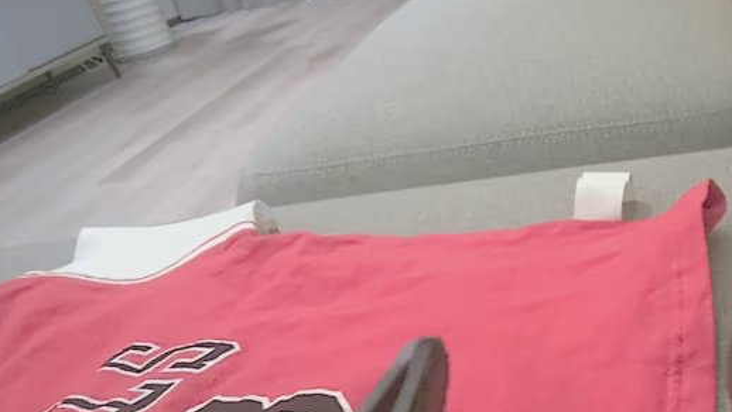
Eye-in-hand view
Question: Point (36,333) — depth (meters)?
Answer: 0.41 meters

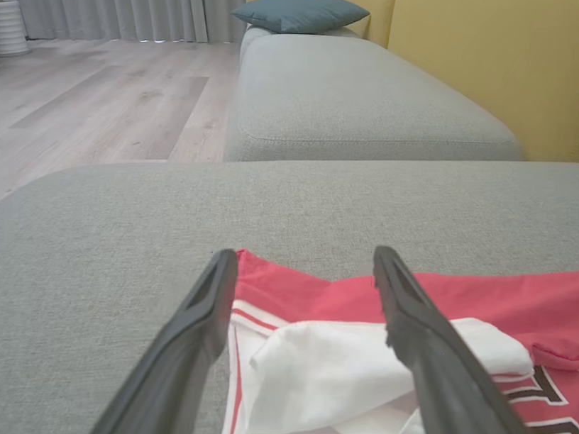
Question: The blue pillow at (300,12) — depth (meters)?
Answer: 1.49 meters

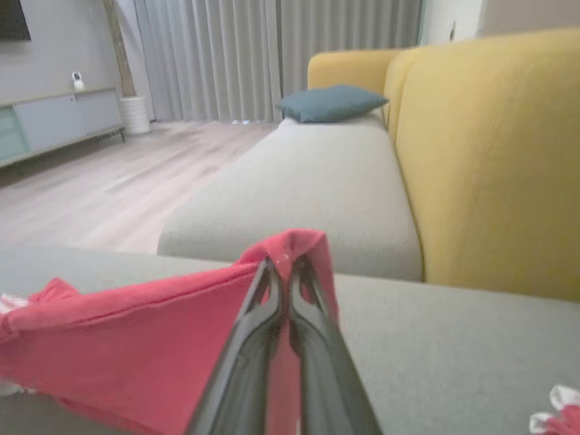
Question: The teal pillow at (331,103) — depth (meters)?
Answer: 1.63 meters

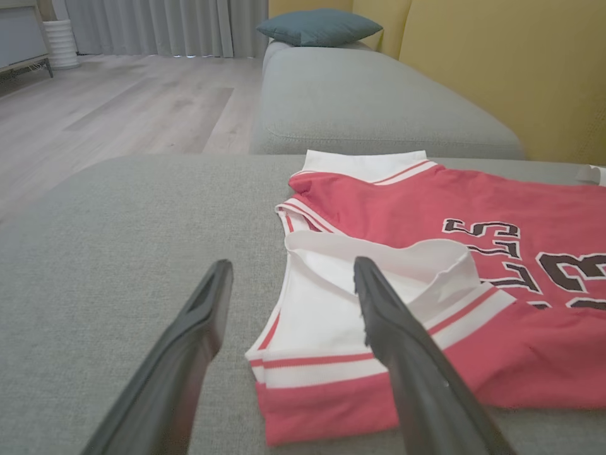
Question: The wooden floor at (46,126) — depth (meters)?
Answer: 1.46 meters

